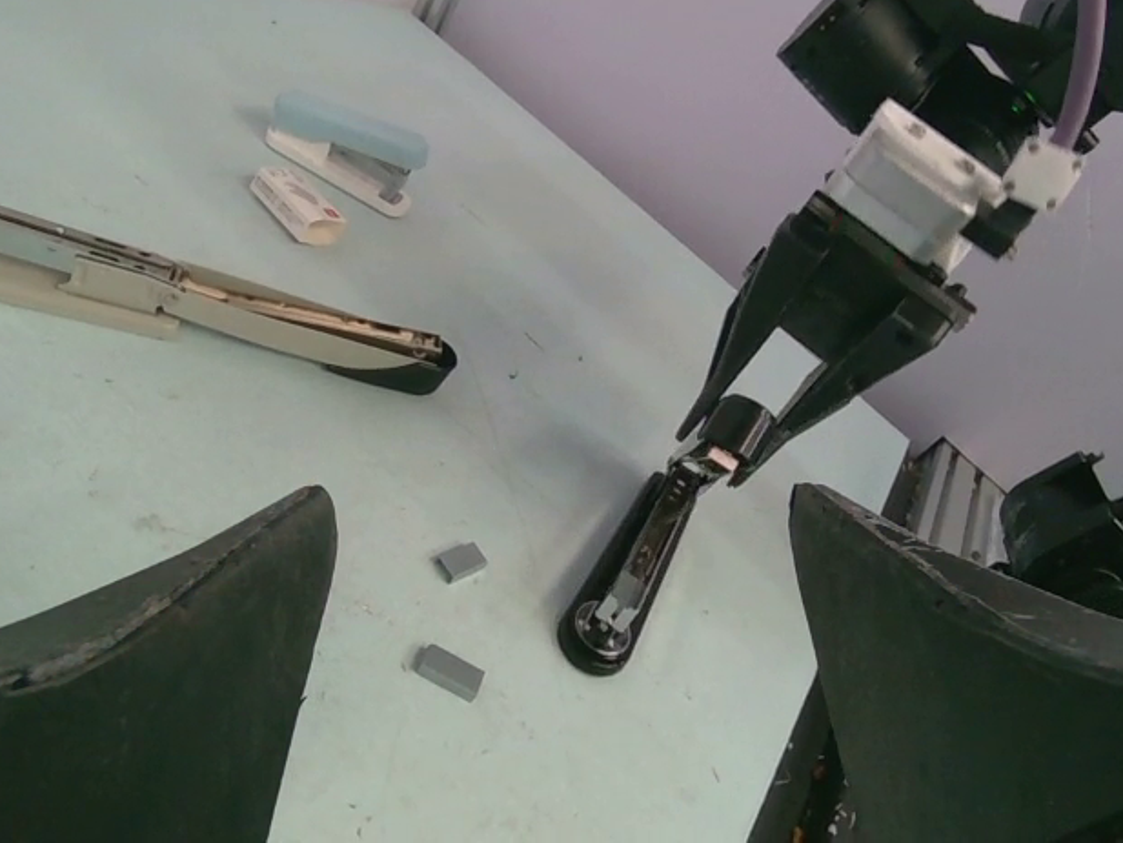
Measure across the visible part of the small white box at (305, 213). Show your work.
Real size ≈ 6.0 cm
Opposite edges: (262, 170), (332, 240)
Size in pixels = √((332 − 262)² + (240 − 170)²) = 99 px
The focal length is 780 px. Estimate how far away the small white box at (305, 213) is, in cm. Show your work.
Depth = focal length × real size ÷ size in pixels = 780 × 6.0 ÷ 99 = 47.3 cm
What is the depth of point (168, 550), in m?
0.301
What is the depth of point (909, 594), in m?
0.097
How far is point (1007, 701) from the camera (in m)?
0.076
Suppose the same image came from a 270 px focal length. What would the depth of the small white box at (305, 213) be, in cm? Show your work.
Depth = focal length × real size ÷ size in pixels = 270 × 6.0 ÷ 99 = 16.4 cm
